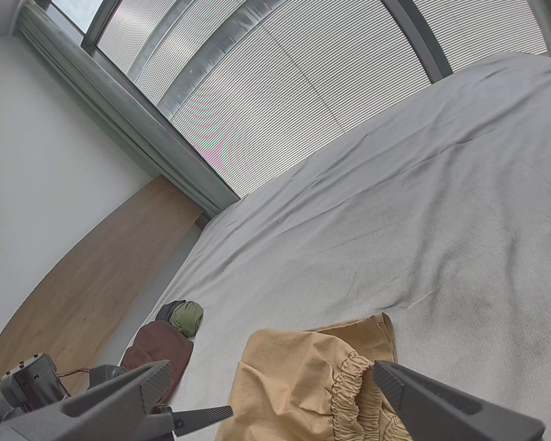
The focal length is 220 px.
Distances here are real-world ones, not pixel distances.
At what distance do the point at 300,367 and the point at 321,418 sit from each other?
5.4cm

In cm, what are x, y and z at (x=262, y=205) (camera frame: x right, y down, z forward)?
(-5.4, -6.7, 94.4)

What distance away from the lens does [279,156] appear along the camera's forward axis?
1.291 metres

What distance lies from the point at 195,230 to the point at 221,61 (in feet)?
3.349

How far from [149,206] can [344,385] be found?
4.428ft

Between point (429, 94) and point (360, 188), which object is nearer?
point (360, 188)

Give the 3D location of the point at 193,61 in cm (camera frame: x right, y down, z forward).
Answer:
(-45.4, -91.8, 107.8)

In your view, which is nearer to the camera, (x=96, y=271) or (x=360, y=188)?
(x=360, y=188)

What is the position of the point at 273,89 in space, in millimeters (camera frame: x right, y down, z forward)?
(-9, -704, 1103)

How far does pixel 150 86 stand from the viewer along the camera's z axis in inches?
46.88

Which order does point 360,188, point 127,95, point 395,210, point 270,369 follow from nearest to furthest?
point 270,369 < point 395,210 < point 360,188 < point 127,95

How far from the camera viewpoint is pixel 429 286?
0.220 m

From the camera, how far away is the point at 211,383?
1.070 ft

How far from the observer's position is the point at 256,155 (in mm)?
1316

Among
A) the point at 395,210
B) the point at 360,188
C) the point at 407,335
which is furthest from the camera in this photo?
the point at 360,188

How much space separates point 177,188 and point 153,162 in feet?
0.788

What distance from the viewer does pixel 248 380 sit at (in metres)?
0.214

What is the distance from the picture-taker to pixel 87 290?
29.12 inches

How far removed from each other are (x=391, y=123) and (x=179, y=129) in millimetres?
1205

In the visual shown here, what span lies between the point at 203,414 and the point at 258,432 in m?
0.062

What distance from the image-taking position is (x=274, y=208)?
815 mm

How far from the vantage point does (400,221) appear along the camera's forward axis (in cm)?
33.7
